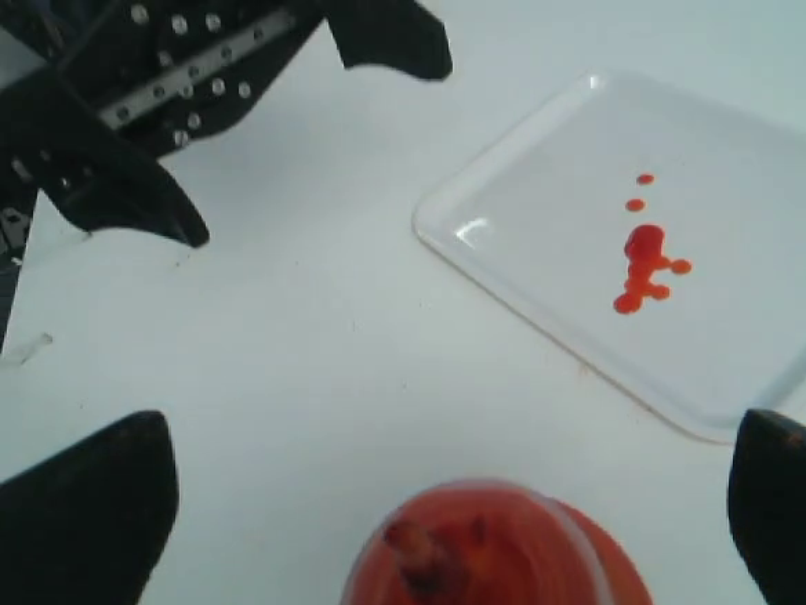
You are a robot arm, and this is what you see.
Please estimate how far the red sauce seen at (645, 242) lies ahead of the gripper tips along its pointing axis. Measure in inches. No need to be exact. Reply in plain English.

Along the gripper's pointing direction, the red sauce seen at (645, 242) lies ahead of the fingertips by 11 inches.

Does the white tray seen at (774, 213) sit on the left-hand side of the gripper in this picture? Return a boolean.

false

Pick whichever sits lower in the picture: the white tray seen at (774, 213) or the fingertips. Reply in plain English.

The fingertips are lower in the picture.

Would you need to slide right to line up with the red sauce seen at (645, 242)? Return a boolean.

true

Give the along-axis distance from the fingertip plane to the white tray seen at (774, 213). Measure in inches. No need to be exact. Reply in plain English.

The forward offset of the white tray seen at (774, 213) from the gripper's fingertips along the approach axis is 11 inches.

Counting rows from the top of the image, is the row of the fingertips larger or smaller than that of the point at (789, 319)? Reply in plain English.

The row number is larger for the fingertips.

